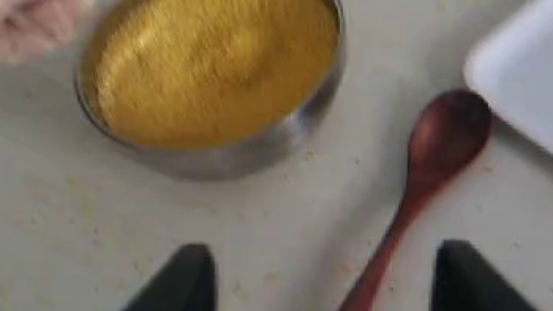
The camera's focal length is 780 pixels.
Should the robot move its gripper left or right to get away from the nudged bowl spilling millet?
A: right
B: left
A
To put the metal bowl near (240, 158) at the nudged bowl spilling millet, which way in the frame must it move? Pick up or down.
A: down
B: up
B
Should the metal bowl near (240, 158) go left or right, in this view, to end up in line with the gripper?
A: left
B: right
B
